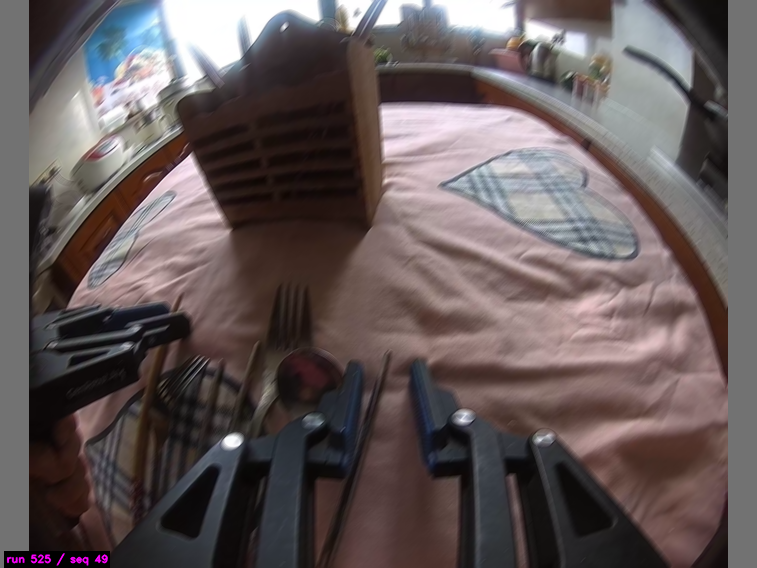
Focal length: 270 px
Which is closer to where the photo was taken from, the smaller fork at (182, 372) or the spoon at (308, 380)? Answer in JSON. {"estimate": "spoon"}
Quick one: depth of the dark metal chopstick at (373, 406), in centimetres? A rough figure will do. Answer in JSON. {"estimate_cm": 11}
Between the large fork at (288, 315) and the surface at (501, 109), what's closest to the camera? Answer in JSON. {"estimate": "large fork at (288, 315)"}
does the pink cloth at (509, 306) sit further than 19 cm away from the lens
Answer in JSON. {"estimate": false}
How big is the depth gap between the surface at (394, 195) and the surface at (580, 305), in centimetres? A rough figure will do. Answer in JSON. {"estimate_cm": 9}
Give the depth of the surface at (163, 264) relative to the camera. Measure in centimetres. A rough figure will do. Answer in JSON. {"estimate_cm": 20}
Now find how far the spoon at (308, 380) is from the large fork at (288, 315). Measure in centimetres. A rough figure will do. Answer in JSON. {"estimate_cm": 5}
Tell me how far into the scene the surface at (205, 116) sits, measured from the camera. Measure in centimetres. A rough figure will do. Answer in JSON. {"estimate_cm": 13}
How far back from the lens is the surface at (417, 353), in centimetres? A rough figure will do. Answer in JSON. {"estimate_cm": 13}
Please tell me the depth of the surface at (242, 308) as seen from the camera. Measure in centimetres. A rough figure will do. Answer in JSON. {"estimate_cm": 16}
